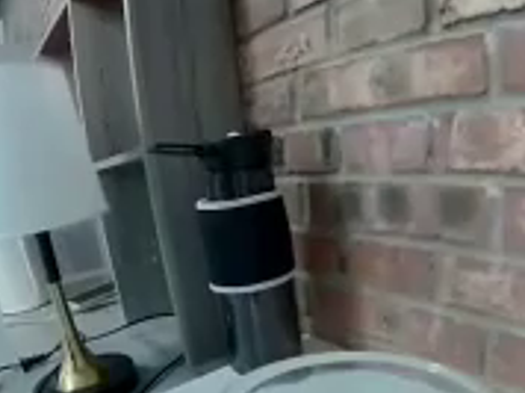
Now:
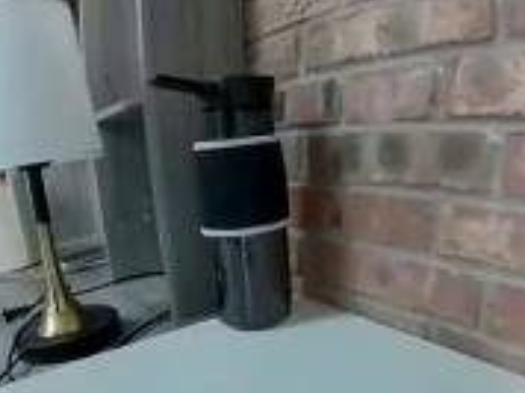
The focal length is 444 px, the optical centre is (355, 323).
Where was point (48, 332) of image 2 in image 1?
[67, 388]
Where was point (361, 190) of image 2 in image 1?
[364, 238]
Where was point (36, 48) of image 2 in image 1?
[31, 114]
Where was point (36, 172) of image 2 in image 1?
[42, 236]
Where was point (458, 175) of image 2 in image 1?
[459, 228]
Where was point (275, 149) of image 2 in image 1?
[277, 202]
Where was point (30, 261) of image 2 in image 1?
[43, 303]
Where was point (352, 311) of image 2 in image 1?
[362, 353]
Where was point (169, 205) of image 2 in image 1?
[175, 249]
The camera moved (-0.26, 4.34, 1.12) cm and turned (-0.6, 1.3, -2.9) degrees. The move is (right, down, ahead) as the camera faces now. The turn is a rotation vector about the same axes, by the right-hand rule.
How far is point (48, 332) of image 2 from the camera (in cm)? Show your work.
Match in image 1: (67, 388)
Lens distortion: too large to triangulate
Estimated depth ≈ 45.4 cm
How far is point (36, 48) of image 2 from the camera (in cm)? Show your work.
Match in image 1: (31, 114)
Lens distortion: too large to triangulate
Estimated depth ≈ 34.2 cm
